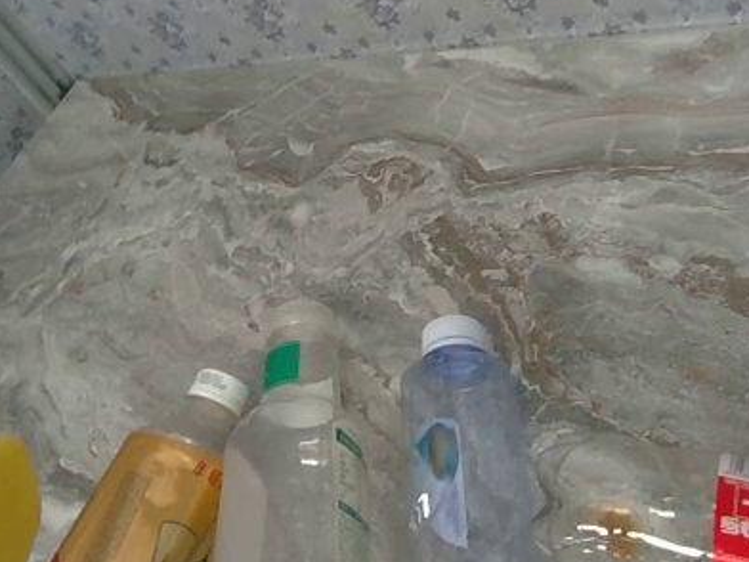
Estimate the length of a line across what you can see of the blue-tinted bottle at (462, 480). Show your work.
Actual size ≈ 5.9 cm
Edges: (408, 485), (536, 475)
Size in the image = √((536 - 408)² + (485 - 475)²) = 128 px
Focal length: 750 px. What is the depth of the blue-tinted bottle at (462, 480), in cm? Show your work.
Depth = focal length · actual size / size in the image = 750 · 5.9 / 128 = 34.6 cm
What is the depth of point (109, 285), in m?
0.548
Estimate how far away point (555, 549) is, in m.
0.322
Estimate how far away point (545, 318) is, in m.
0.400
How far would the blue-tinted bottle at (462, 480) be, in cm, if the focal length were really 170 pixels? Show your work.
Depth = focal length · actual size / size in the image = 170 · 5.9 / 128 = 7.8 cm
